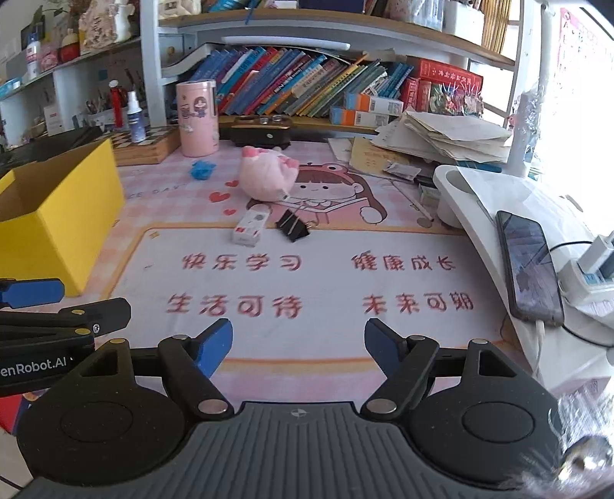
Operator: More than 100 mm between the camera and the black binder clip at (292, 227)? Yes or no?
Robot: Yes
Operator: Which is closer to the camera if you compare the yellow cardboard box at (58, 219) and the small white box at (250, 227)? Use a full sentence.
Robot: From the camera's viewpoint, the closer of the yellow cardboard box at (58, 219) and the small white box at (250, 227) is the yellow cardboard box.
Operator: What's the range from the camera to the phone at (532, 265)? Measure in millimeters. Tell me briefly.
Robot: The depth of the phone at (532, 265) is 241 mm.
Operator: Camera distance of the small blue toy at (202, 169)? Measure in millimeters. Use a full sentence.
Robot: From the viewpoint of this photo, the small blue toy at (202, 169) is 466 mm away.
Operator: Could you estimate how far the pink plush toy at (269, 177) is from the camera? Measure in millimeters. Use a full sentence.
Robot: The distance between the lens and the pink plush toy at (269, 177) is 378 mm.
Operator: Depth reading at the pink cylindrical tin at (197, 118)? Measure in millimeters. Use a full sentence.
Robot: In camera coordinates, the pink cylindrical tin at (197, 118) has a depth of 508 mm.
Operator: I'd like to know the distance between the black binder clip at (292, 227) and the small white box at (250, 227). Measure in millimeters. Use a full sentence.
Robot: From the black binder clip at (292, 227) to the small white box at (250, 227) it is 52 mm.
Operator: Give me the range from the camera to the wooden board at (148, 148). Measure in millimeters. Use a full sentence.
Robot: From the lens, the wooden board at (148, 148) is about 516 mm away.
